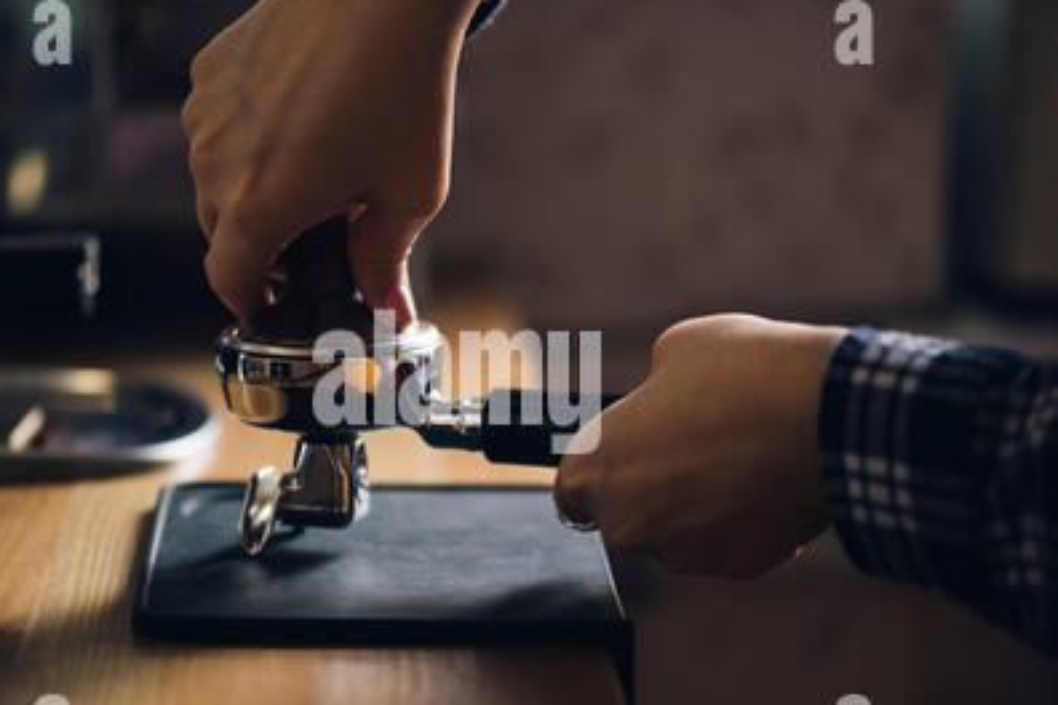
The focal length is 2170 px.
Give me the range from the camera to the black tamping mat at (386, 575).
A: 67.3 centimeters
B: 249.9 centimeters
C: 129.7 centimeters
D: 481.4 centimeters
A
